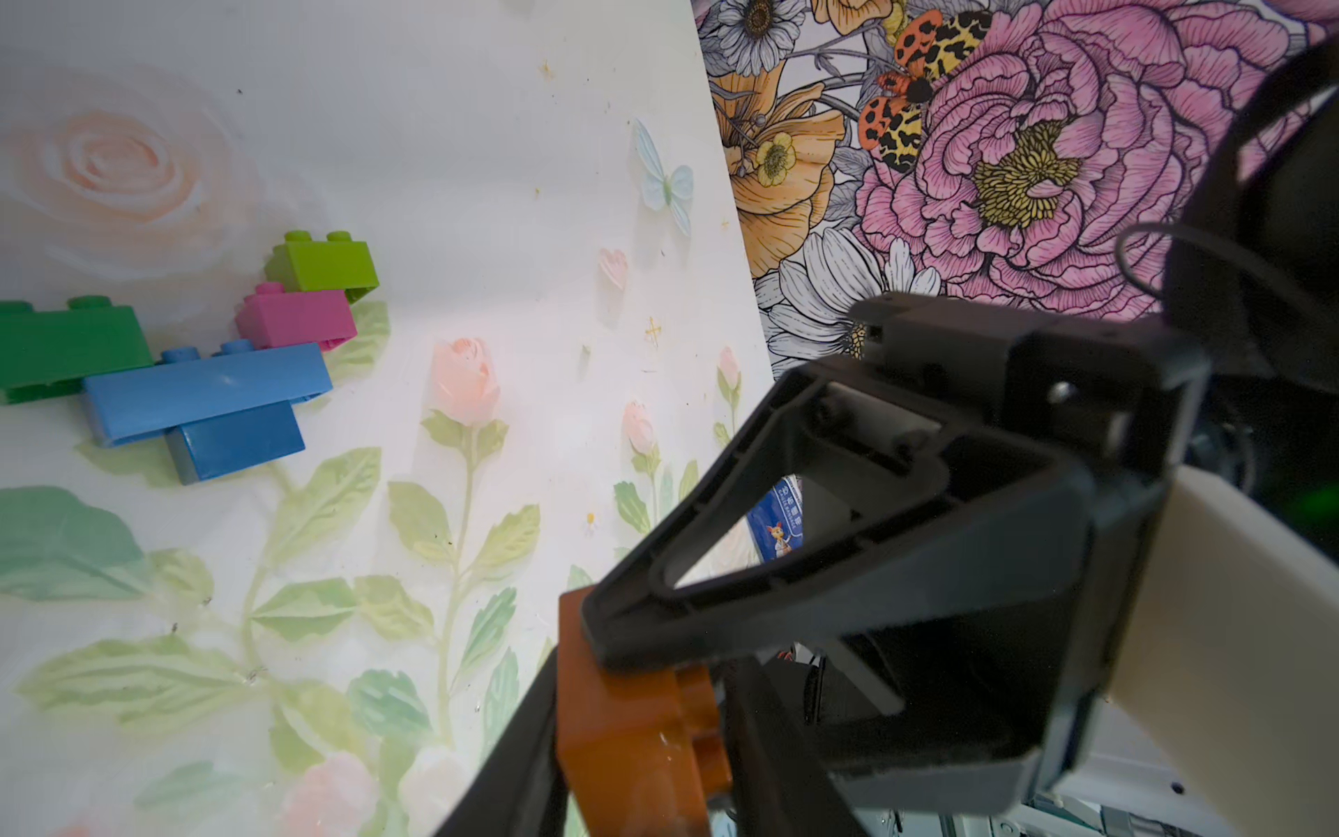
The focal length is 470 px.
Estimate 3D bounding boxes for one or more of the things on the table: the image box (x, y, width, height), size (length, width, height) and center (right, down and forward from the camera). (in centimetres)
- pink toy brick: [235, 282, 122, 70], [3.3, 2.4, 3.2], [-16.1, -3.8, 19.5] cm

